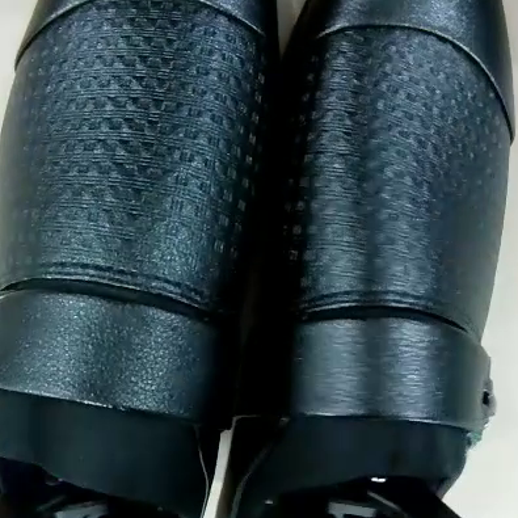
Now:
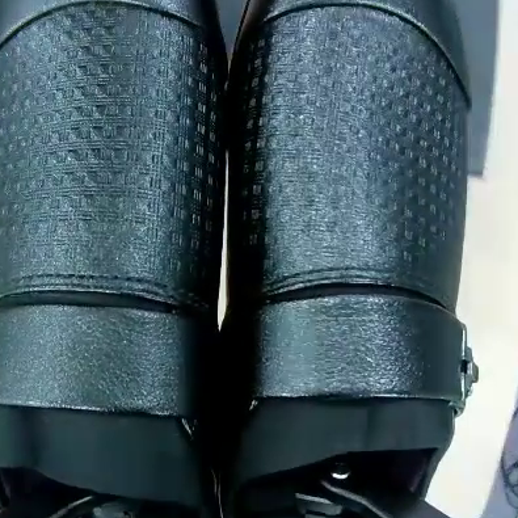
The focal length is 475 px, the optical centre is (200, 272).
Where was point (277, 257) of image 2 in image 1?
moved
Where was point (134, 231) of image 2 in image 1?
moved
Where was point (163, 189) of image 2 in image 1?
moved
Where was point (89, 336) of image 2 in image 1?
moved
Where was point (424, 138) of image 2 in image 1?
moved
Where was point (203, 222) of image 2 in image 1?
moved
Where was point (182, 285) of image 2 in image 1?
moved
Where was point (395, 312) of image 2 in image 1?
moved
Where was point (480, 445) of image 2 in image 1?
out of view
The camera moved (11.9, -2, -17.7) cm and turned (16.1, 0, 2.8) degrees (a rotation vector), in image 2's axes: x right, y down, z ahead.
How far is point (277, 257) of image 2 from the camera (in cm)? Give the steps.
In image 1: it moved, so can't triangulate
Depth ≈ 10.2 cm
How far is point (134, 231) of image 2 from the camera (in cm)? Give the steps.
In image 1: it moved, so can't triangulate
Depth ≈ 9.7 cm
